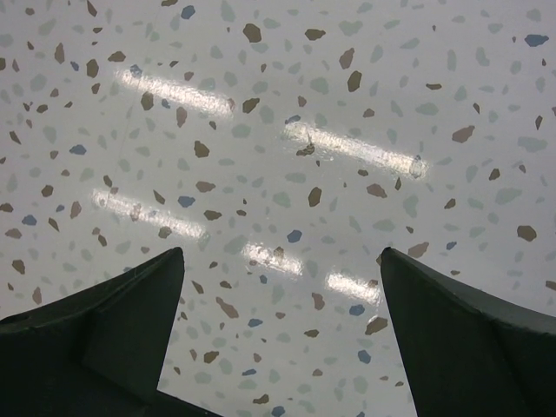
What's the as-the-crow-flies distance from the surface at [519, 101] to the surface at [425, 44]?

10.3 centimetres

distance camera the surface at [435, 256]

33.9 centimetres

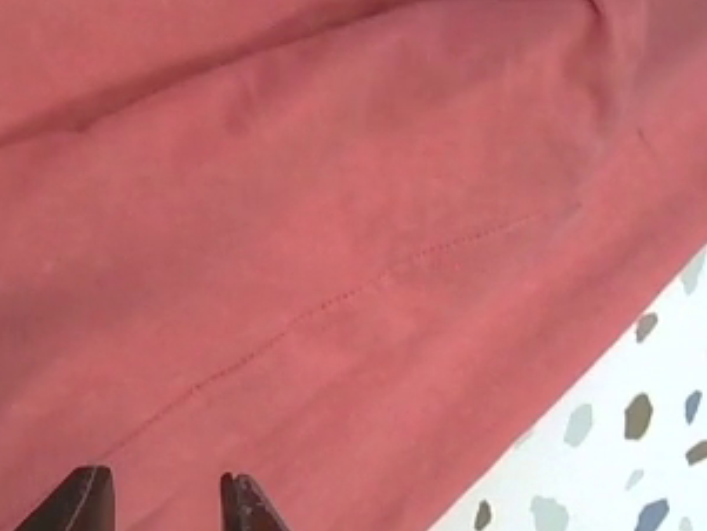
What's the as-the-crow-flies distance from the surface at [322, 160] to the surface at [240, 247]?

2.8 centimetres

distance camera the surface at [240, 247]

21.0 centimetres

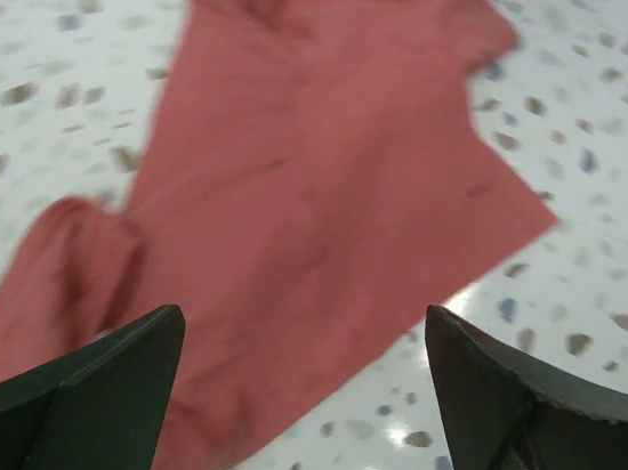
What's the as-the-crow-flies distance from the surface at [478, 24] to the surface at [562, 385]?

33.4 centimetres

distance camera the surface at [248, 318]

32.5 centimetres

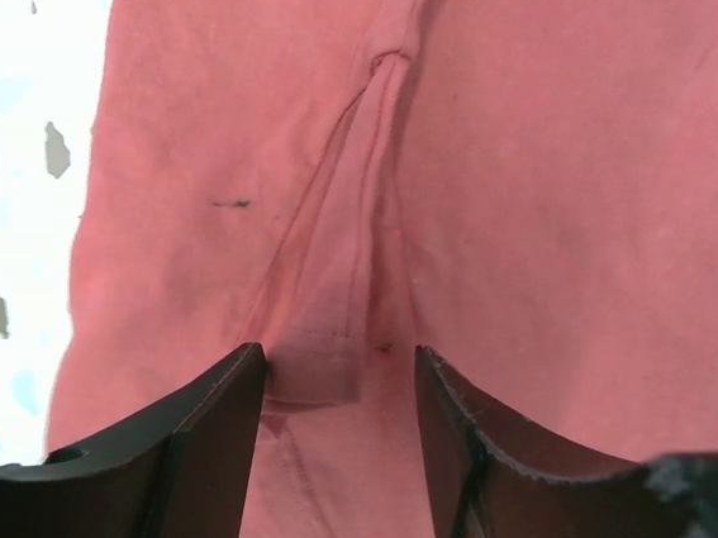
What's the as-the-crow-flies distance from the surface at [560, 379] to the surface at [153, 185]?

16.1 centimetres

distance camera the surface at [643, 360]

16.2 centimetres

